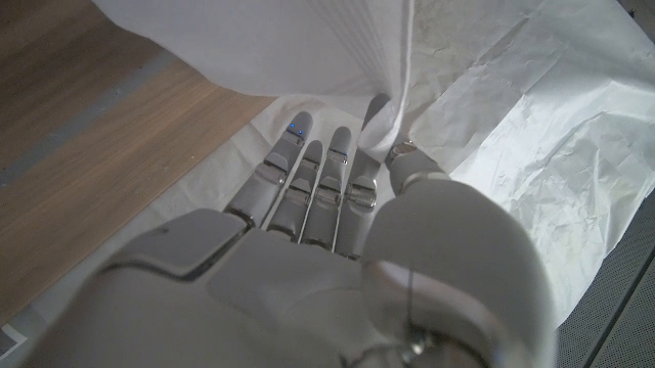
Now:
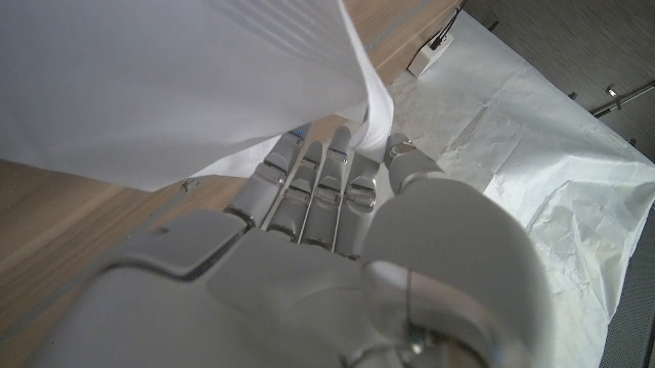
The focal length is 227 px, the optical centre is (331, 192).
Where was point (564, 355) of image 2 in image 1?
[555, 280]
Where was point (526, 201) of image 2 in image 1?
[551, 130]
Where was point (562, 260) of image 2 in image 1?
[574, 194]
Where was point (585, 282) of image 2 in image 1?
[593, 217]
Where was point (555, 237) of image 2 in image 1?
[572, 171]
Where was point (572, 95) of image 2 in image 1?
[632, 12]
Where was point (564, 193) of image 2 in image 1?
[593, 126]
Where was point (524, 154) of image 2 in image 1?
[561, 76]
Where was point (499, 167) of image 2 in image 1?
[531, 86]
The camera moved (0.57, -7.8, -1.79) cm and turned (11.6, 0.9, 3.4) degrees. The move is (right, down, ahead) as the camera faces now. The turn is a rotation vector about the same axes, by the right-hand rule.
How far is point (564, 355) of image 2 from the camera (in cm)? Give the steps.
Same point in image 1: (555, 280)
Lens distortion: small, but non-square pixels can throw off triangulation
Estimated depth ≈ 53.8 cm
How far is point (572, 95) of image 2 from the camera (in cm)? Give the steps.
Same point in image 1: (632, 12)
Lens distortion: small, but non-square pixels can throw off triangulation
Estimated depth ≈ 80.2 cm
